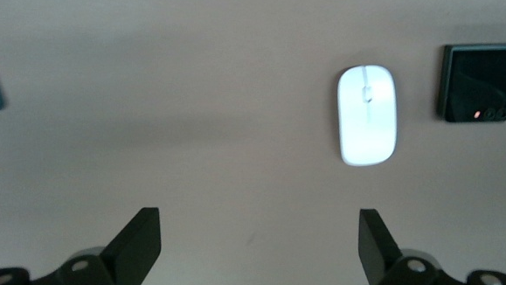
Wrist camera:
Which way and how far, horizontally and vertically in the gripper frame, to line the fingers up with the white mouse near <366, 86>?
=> Aligning the claw with the white mouse near <366, 86> in the end effector's frame takes 9.6 centimetres to the right and 5.9 centimetres up.
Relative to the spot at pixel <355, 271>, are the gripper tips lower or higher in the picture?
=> The gripper tips are higher in the picture.
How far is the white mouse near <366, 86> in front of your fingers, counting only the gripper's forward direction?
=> Along where the gripper points, the separation between its tips and the white mouse near <366, 86> is 18.2 centimetres.
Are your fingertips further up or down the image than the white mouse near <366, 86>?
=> The fingertips are further down in the image.
